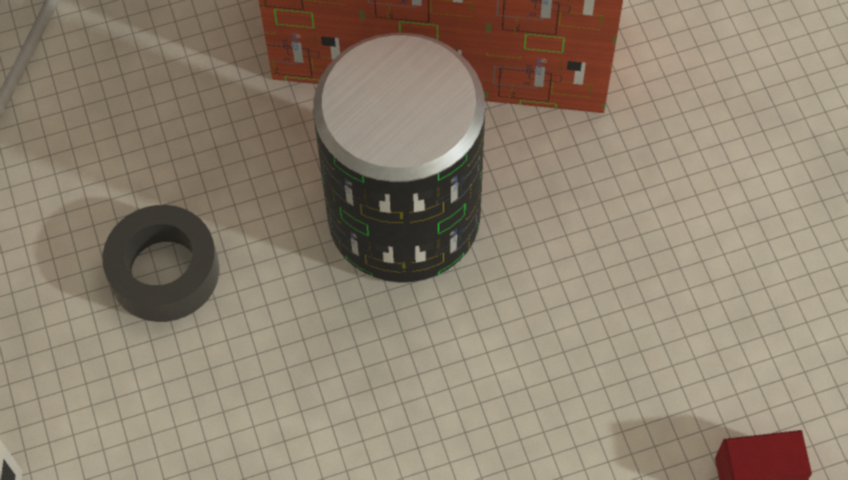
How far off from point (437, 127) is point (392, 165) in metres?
0.026

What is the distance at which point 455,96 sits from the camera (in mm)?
710

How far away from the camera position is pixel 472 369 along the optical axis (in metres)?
0.772

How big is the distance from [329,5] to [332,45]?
3.4 centimetres

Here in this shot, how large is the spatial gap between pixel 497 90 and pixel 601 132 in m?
0.056

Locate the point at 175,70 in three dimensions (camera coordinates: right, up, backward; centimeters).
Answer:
(-12.7, 8.6, -84.7)

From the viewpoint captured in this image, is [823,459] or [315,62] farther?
[315,62]

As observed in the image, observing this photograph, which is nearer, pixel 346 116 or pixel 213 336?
pixel 346 116

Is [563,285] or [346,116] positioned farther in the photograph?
[563,285]

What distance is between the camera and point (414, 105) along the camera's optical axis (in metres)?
0.708

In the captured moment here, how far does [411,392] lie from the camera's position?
76.8 cm

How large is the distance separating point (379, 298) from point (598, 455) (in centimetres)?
12.7

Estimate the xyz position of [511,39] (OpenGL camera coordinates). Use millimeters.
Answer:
(41, 95, -783)

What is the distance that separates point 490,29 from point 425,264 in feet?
0.375

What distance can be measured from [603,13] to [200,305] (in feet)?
0.763

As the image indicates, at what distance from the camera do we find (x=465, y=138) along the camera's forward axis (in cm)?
70.2

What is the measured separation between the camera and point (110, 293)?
792mm

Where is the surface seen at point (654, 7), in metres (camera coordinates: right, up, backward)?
(0.120, 0.121, -0.861)

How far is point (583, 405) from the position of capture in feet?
2.506

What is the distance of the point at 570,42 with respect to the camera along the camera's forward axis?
2.557 feet

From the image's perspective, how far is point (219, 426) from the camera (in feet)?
2.497
